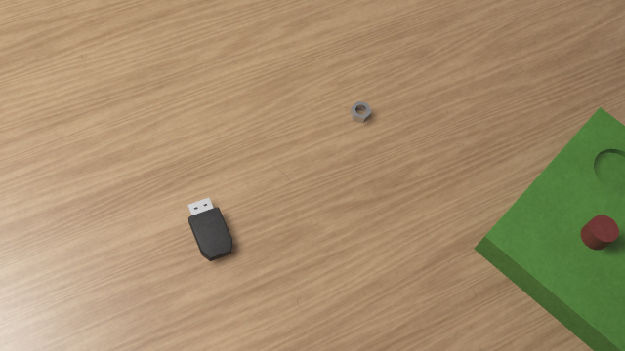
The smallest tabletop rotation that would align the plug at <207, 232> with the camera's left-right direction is 66°.
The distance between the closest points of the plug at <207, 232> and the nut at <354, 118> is 11.5 cm.
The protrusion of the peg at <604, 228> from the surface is 1.4 cm.
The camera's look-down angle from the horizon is 62°.
